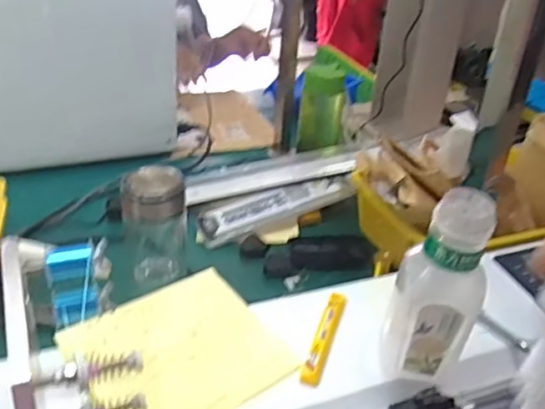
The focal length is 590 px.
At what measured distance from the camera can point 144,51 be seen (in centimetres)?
93.8

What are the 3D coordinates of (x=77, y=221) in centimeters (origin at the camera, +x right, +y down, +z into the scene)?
(-28.3, 2.5, 85.3)

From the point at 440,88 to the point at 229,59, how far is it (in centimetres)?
55.1

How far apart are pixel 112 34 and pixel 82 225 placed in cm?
30.0

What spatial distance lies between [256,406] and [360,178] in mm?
435

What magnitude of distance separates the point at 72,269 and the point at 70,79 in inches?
23.76

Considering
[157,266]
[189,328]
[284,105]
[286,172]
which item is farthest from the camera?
[284,105]

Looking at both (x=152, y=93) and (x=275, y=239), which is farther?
(x=152, y=93)

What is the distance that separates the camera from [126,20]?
35.62 inches

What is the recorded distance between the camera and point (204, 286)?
531mm

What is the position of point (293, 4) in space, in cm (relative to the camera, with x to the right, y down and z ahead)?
(3.4, -32.8, 97.3)

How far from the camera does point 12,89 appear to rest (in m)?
0.892

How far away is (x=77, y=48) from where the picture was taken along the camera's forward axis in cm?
90.2

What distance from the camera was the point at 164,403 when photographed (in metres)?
0.432

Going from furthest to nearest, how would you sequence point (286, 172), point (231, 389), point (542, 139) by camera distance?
point (286, 172)
point (542, 139)
point (231, 389)

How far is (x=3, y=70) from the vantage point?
875 mm

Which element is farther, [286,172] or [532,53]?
[286,172]

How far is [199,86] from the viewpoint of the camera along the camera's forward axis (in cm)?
129.3

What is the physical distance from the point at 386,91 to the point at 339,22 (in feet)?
5.681

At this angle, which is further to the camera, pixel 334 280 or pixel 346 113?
pixel 346 113

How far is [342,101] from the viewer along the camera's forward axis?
0.930 m

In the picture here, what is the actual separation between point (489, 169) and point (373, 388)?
248mm

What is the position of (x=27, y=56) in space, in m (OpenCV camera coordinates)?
(-0.366, -0.221, 0.879)
